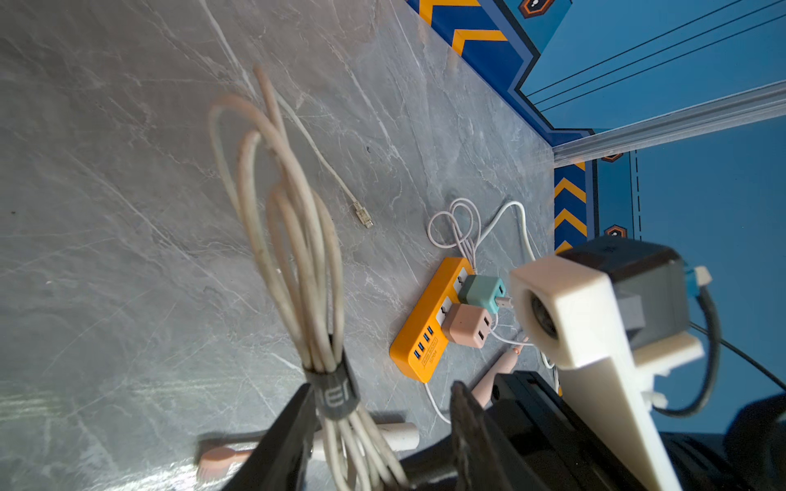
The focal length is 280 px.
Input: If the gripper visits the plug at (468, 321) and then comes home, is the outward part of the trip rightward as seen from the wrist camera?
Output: Yes
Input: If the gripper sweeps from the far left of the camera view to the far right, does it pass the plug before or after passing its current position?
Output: After
